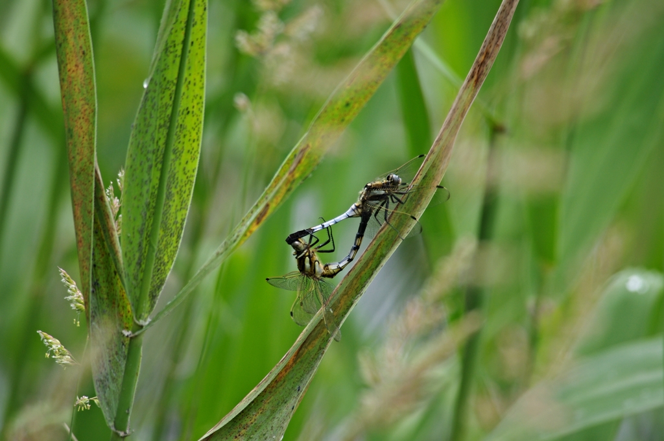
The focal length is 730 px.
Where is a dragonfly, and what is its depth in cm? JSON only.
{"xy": [380, 205], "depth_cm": 29.6}
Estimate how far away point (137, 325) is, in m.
0.182
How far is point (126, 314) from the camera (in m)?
0.184
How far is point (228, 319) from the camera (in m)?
0.350
